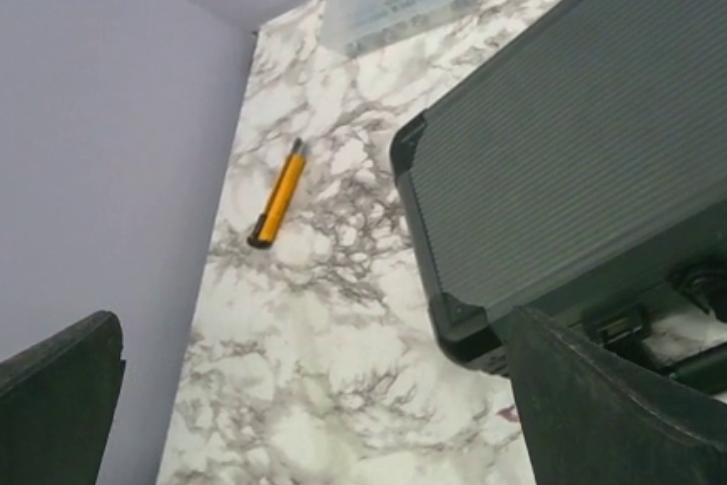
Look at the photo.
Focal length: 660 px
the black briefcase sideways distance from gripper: Right 18.9 cm.
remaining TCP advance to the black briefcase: 19.6 cm.
